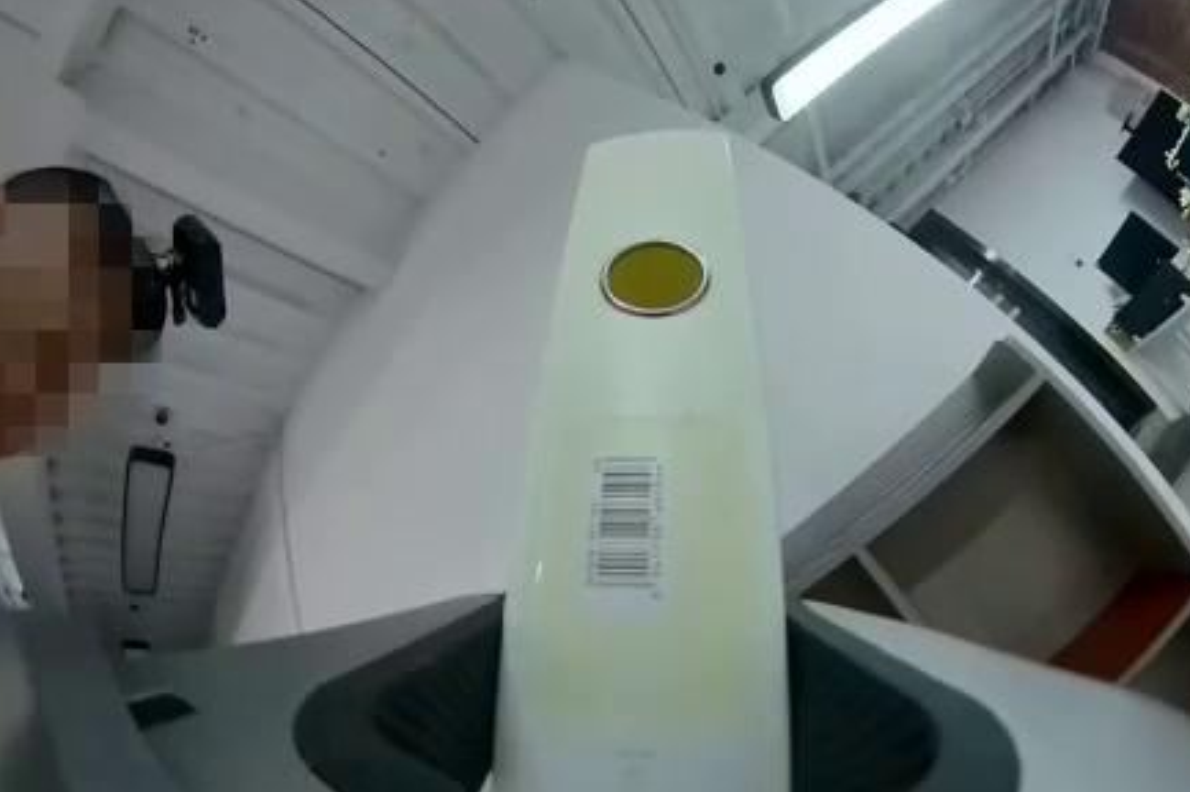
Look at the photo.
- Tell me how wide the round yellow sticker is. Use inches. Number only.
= 1.1
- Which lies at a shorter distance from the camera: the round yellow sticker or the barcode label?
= barcode label
